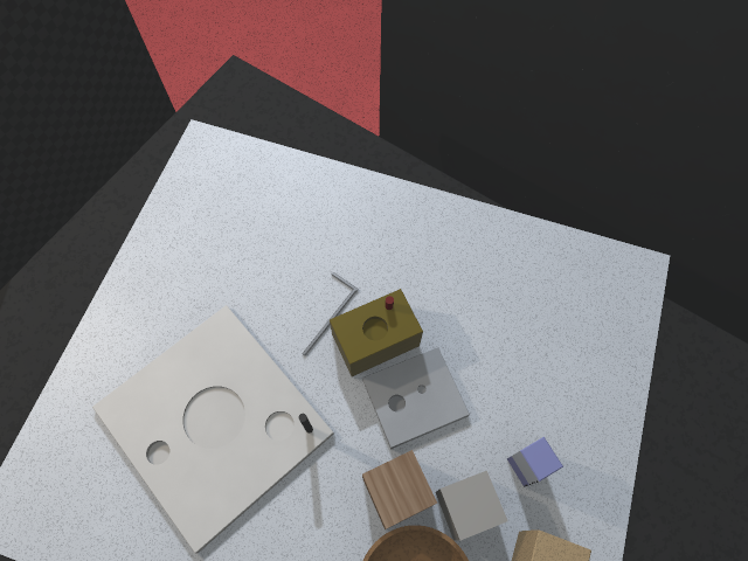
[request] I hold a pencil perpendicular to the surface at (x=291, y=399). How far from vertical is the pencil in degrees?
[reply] 0 degrees.
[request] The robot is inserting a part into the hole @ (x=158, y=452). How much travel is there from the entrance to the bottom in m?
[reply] 0.006 m.
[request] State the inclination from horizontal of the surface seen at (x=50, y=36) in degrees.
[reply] 90 degrees.
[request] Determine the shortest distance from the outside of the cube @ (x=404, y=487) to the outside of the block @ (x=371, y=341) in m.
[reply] 0.083 m.
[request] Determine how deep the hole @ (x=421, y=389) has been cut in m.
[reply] 0.004 m.
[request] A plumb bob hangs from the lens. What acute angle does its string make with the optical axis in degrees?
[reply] 23 degrees.
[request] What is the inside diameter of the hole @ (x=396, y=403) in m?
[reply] 0.015 m.
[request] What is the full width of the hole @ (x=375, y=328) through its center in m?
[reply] 0.022 m.
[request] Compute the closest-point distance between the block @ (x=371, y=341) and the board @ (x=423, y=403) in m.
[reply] 0.006 m.
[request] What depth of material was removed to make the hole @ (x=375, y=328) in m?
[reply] 0.006 m.
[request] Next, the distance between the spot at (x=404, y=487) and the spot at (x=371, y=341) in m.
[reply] 0.119 m.
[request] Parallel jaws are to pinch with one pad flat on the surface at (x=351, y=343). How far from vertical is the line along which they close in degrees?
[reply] 0 degrees.
